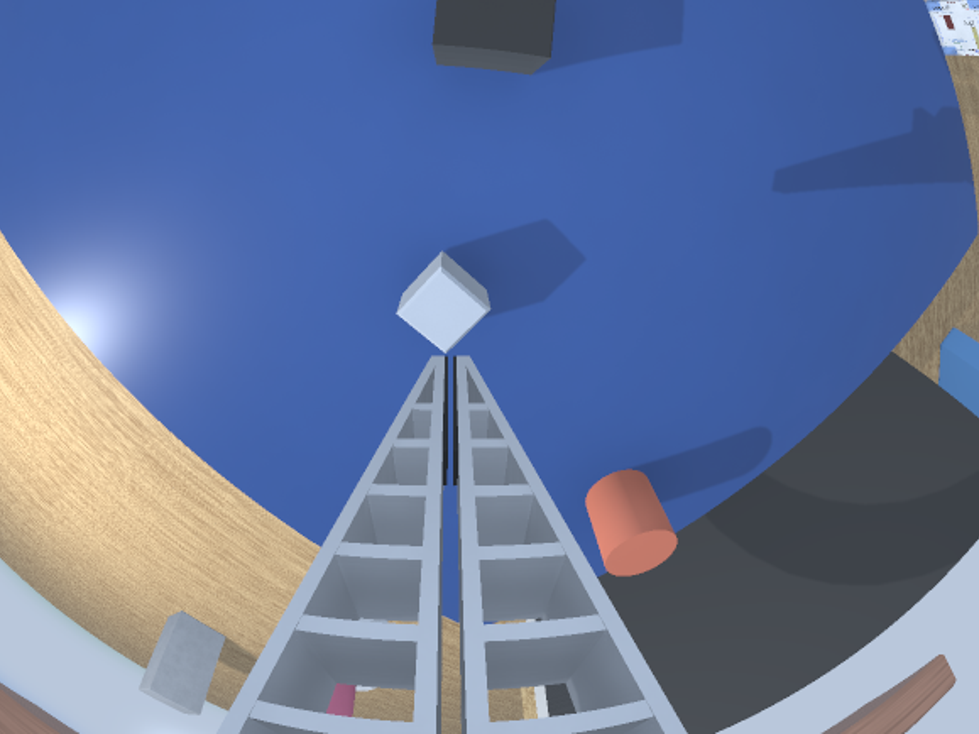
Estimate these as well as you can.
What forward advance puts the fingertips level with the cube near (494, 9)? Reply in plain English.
The forward distance from the fingertips along the tool axis to the cube near (494, 9) is 2.0 inches.
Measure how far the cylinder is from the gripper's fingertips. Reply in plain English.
From the end effector fingertips to the cylinder it is 6.0 inches.
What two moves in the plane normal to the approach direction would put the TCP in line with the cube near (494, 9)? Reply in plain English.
To aim the arm at the cube near (494, 9), jog it 0.5 inches to the right and 3.6 inches up.
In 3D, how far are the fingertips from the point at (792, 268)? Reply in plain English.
Distance from the claw tips to the point at (792, 268) is estimated at 7.6 inches.
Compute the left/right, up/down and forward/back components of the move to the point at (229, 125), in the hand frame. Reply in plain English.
Seen from the gripper's frame, the fingertips reach the point at (229, 125) by moving 3.6 inches to the left, 2.4 inches up and 3.4 inches forward.
